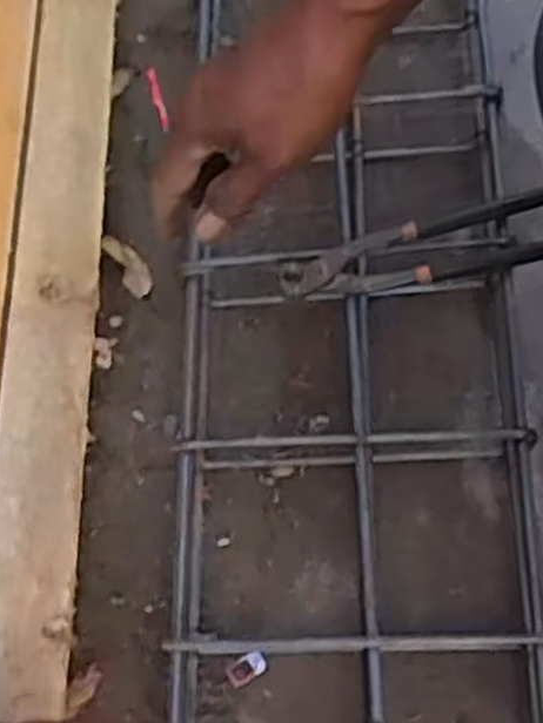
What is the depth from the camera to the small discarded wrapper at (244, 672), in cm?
64.0
